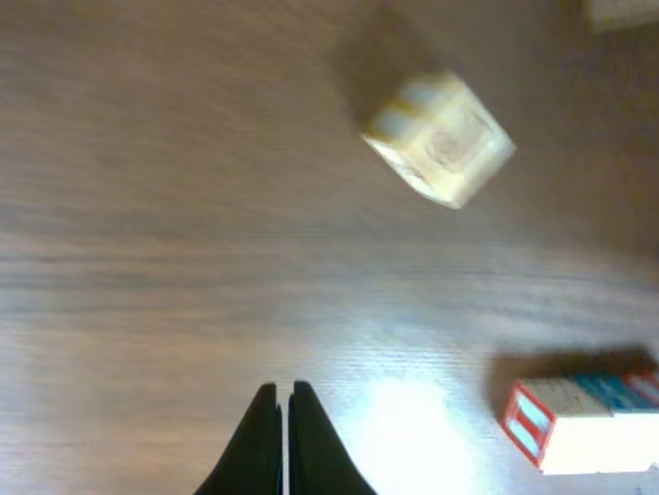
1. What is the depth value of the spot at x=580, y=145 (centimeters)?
20.0 cm.
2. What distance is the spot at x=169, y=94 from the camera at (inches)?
The camera is 5.9 in from the spot at x=169, y=94.
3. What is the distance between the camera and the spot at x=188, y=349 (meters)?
0.182 m.
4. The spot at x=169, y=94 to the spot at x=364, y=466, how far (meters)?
Estimated: 0.194 m.
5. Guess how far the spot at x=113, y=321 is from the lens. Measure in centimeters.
That's 17.0 cm.
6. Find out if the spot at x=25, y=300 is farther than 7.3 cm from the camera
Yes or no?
Yes.
